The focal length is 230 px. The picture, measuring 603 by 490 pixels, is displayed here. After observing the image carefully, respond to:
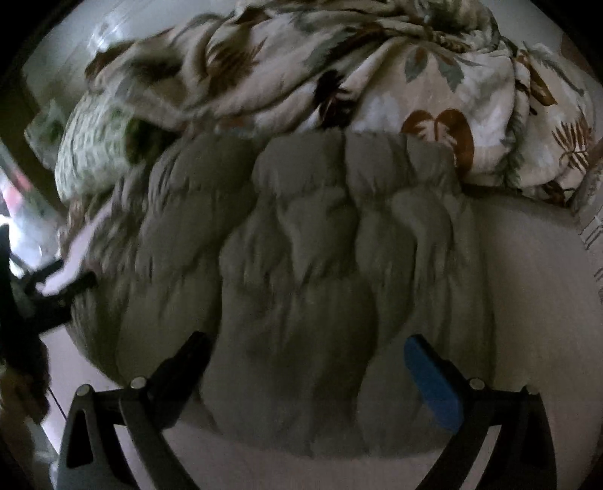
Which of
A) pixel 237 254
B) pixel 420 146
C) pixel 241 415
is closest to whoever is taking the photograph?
pixel 241 415

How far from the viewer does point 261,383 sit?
125 millimetres

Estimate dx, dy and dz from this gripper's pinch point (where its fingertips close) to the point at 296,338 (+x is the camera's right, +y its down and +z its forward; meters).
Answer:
(-0.006, 0.009, 0.007)

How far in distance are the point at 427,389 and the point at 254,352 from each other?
3.91 inches

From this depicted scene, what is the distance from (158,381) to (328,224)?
141 millimetres

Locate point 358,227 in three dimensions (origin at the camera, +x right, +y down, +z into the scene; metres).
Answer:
(0.041, -0.027, 0.171)

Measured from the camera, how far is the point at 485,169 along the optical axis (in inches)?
8.67

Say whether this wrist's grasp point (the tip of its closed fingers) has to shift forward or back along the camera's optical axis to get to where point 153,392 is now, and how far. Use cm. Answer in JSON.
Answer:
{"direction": "back", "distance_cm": 7.2}

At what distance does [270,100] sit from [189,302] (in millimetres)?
285

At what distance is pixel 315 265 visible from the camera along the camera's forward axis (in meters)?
0.152

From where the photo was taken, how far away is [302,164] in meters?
0.187

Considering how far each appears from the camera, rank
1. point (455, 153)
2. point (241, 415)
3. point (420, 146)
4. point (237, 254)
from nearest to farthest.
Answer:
point (241, 415), point (237, 254), point (420, 146), point (455, 153)

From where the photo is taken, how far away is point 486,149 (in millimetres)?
203

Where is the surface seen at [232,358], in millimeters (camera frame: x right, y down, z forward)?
(-45, 59, 132)

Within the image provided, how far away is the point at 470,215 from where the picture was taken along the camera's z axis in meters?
0.169

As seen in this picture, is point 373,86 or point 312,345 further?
point 373,86

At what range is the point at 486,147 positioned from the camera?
7.95 inches

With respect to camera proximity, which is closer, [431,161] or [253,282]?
[253,282]

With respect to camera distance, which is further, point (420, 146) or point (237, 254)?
point (420, 146)

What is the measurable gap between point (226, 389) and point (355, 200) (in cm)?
17.2

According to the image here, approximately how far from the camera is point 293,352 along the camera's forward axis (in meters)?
0.133

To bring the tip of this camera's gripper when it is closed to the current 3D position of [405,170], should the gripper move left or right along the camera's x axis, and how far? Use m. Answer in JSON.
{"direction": "right", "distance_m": 0.094}

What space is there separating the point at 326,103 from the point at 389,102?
8.4 centimetres

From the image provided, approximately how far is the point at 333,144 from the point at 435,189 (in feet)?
0.352

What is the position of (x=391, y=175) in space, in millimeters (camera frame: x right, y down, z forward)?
(78, -80, 188)

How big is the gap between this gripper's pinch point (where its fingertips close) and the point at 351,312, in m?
0.031

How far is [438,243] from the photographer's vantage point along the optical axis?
15.6 centimetres
